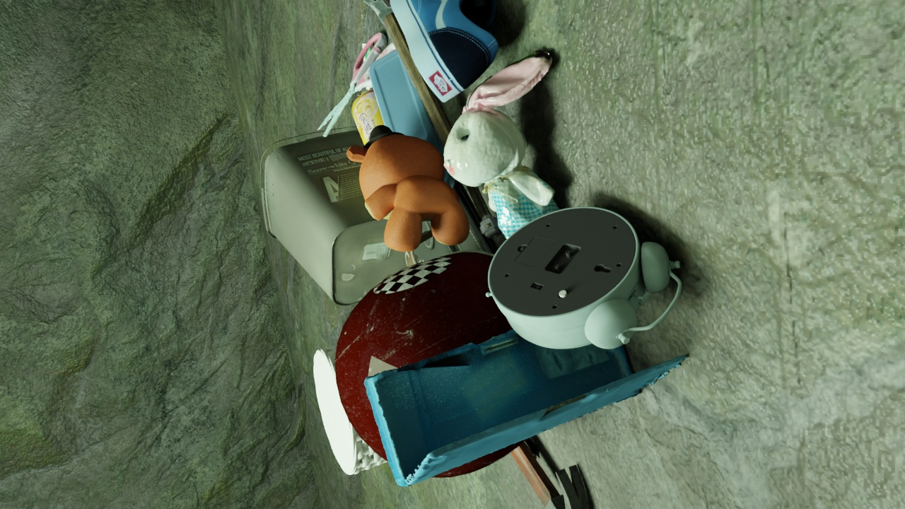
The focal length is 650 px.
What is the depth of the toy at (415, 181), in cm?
72.8
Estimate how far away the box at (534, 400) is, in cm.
50.9
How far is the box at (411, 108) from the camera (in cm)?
83.4
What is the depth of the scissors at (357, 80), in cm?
90.9
